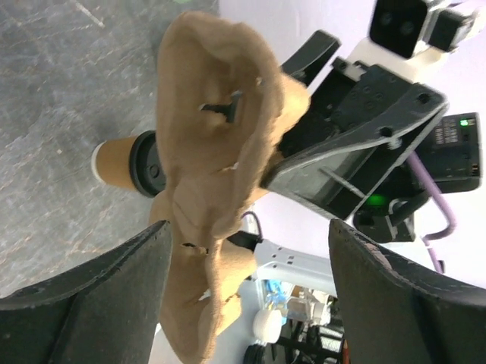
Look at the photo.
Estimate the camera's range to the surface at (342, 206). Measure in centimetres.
21.8
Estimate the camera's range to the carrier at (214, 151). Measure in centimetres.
20.2
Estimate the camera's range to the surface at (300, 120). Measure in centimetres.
25.3
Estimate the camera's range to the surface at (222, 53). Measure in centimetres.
16.6
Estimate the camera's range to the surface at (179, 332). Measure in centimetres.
20.7
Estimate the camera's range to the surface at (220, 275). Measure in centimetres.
18.1
